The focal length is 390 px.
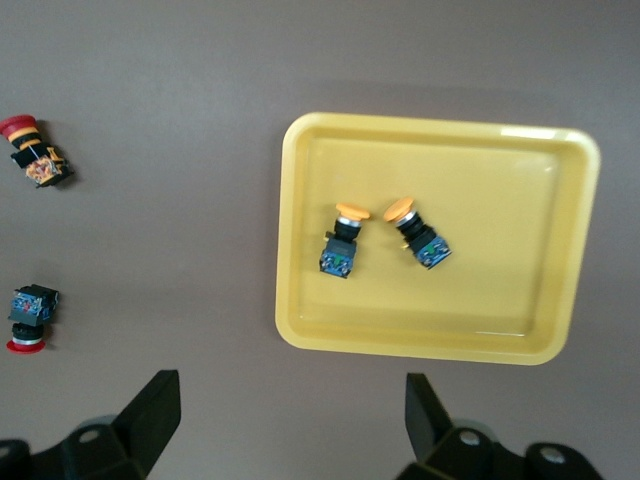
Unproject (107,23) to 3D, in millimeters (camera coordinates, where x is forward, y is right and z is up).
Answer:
(420, -236, 239)

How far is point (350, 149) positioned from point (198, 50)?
19.9 cm

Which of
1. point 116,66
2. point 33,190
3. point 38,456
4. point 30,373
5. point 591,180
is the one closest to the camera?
point 38,456

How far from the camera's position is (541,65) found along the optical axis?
16.05 inches

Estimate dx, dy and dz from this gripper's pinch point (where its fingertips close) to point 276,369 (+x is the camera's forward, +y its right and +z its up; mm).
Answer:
(321, -47, -101)

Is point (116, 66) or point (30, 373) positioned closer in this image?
point (116, 66)

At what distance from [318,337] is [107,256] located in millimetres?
275

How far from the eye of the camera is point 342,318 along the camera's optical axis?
18.48 inches

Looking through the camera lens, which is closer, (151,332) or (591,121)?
(591,121)

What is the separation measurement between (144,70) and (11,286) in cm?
31.8

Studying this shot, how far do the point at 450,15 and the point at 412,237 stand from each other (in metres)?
0.24

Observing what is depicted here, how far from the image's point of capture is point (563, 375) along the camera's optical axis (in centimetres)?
46.8

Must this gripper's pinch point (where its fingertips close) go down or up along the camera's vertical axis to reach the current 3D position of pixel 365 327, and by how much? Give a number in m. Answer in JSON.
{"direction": "down", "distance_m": 0.044}

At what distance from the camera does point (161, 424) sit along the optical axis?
132 mm

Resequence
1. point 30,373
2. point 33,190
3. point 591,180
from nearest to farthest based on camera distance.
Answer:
point 591,180 → point 33,190 → point 30,373

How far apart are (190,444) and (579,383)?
1.644ft

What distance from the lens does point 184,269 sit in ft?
1.54

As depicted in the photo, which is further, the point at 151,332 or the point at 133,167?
the point at 151,332

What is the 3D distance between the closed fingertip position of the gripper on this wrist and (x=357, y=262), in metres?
0.30

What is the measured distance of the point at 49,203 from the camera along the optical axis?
0.46 meters

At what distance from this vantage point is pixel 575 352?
0.46 meters

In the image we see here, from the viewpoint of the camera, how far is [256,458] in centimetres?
50.9

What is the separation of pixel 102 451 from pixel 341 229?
0.34 m

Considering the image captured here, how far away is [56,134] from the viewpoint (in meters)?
0.44

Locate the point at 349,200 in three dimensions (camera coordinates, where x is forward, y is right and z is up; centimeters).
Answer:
(44.3, 3.1, 4.7)

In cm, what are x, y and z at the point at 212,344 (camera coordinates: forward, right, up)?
(48.4, -13.8, -12.9)

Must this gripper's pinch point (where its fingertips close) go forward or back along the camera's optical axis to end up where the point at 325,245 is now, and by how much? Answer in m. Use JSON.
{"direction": "forward", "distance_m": 0.290}
